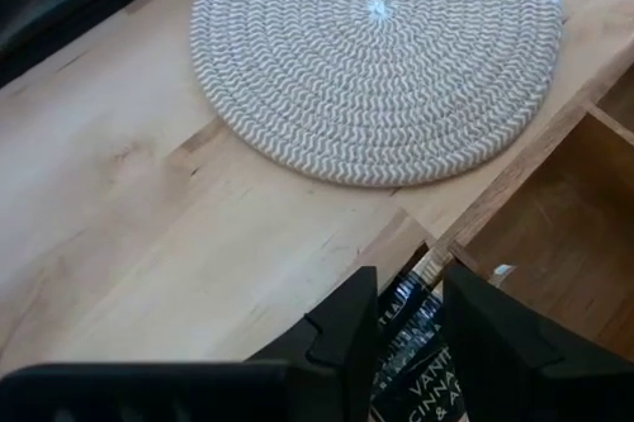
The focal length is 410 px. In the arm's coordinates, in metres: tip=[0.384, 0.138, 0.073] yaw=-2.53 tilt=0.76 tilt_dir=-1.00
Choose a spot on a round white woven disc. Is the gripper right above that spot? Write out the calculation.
Round white woven disc: pixel (377, 79)
Going straight down, the gripper lands at: (410, 292)
Error right in the picture: about -0.007 m
Error up in the picture: about 0.119 m
Picture right, in the arm's axes = (cos(yaw), sin(yaw)) = (cos(-2.53), sin(-2.53)) = (-0.819, -0.574)
Picture up, in the arm's axes = (-sin(yaw), cos(yaw)) = (0.574, -0.819)
Move = error right * picture right + error up * picture up = -0.007 * (-0.819, -0.574) + 0.119 * (0.574, -0.819) = (0.074, -0.093) m
New position = tip + move = (0.384, 0.138) + (0.074, -0.093) = (0.458, 0.045) m
Distance to move = sqrt(0.074^2 + (-0.093)^2) = 0.119 m
Lined up (within 0.02 m)? 0.119 >= 0.02, so no
